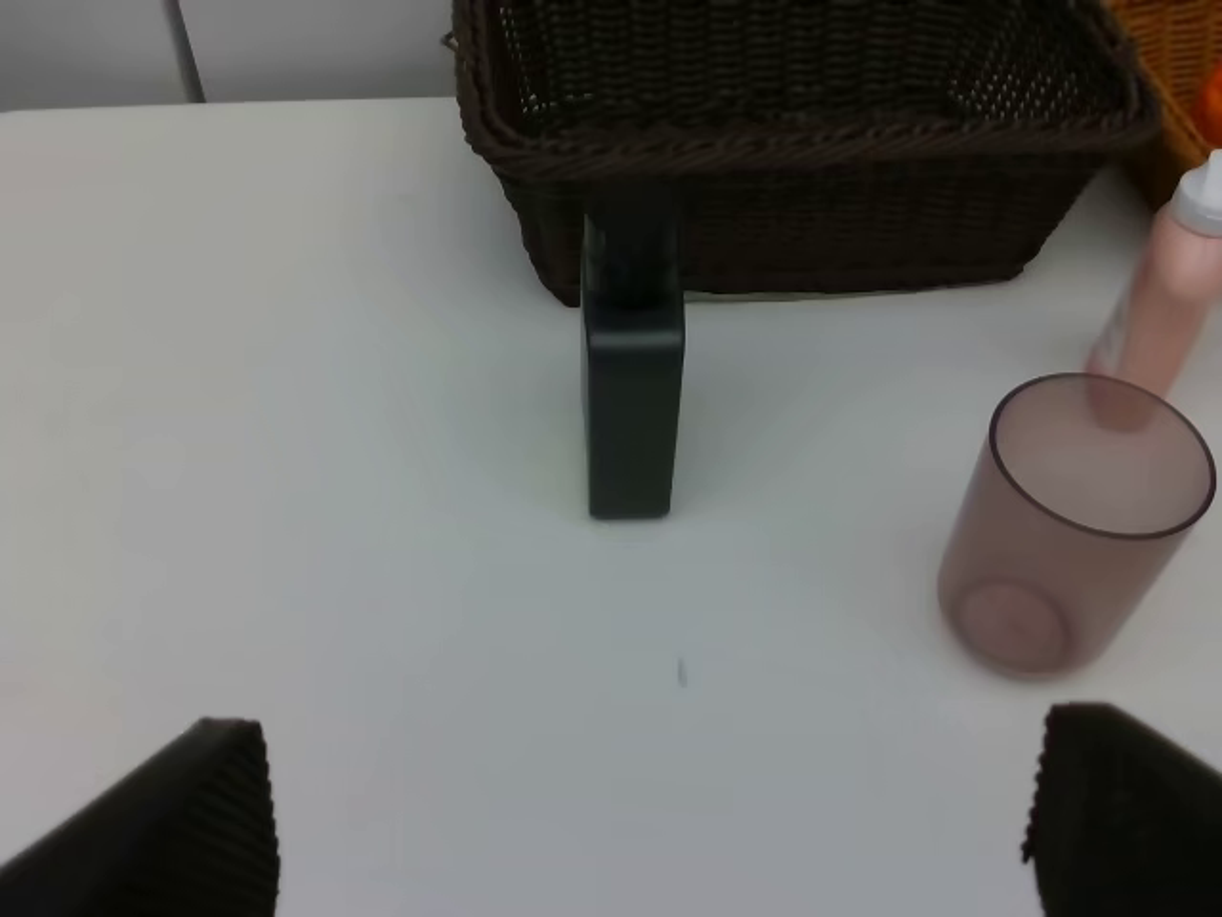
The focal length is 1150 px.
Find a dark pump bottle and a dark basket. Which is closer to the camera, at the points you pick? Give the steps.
Dark pump bottle: at (631, 253), depth ≈ 38.2 cm
Dark basket: at (846, 144), depth ≈ 46.5 cm
Comparison: 38.2 < 46.5
Closer: dark pump bottle
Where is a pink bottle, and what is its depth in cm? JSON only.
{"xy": [1152, 333], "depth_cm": 46.4}
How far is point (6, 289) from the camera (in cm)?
53.6
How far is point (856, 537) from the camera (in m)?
0.465
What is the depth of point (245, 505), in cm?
46.4
